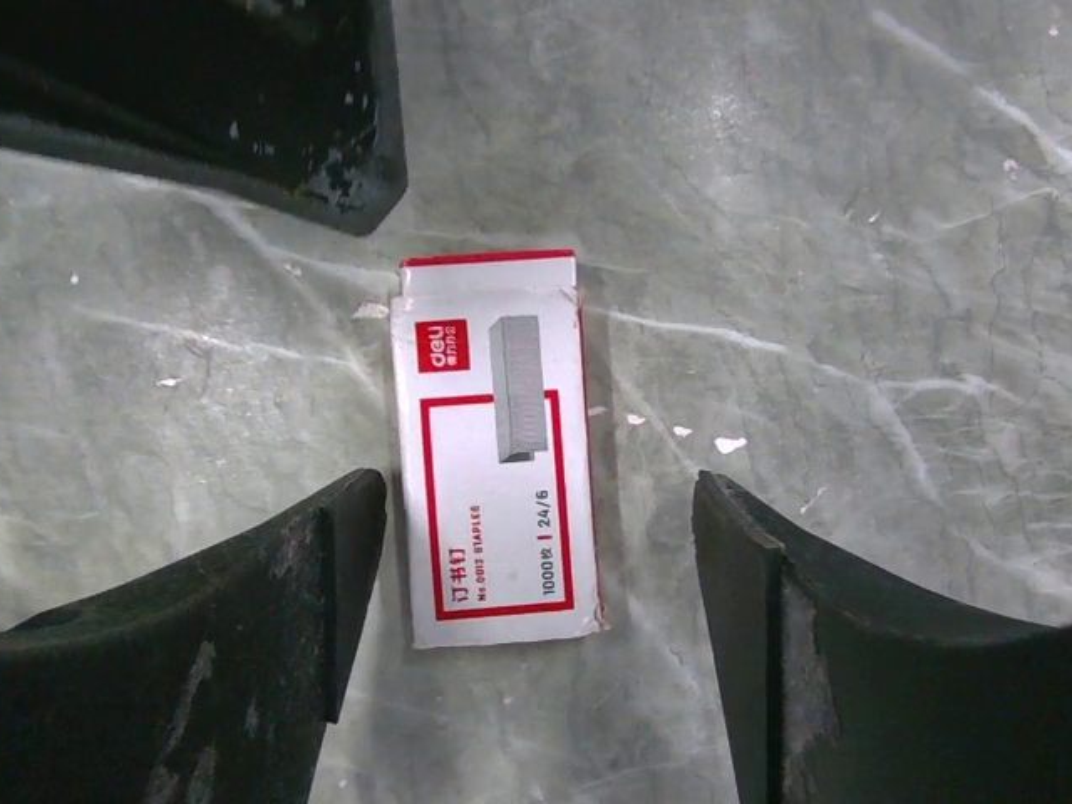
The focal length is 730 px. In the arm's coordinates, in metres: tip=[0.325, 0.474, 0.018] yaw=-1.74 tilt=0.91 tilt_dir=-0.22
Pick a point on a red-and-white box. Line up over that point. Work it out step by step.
Red-and-white box: pixel (498, 446)
Spot straight below the gripper: (536, 489)
Offset right in the picture ≈ -0.008 m
Offset up in the picture ≈ 0.009 m
Picture right, in the arm's axes = (cos(yaw), sin(yaw)) = (cos(-1.74), sin(-1.74)) = (-0.168, -0.986)
Picture up, in the arm's axes = (-sin(yaw), cos(yaw)) = (0.986, -0.168)
Move = offset right * picture right + offset up * picture up = -0.008 * (-0.168, -0.986) + 0.009 * (0.986, -0.168) = (0.010, 0.006) m
Goal = tip + move = (0.325, 0.474) + (0.010, 0.006) = (0.335, 0.480) m
Distance to move = sqrt(0.010^2 + 0.006^2) = 0.012 m
Lined up already (within 0.02 m)? 0.012 < 0.02, so yes
